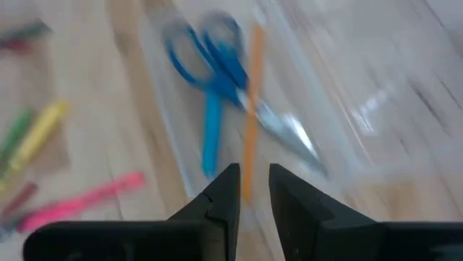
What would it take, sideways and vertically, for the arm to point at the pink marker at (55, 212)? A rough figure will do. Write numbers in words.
nineteen centimetres to the left / ten centimetres down
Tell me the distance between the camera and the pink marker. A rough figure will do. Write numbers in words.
twenty-three centimetres
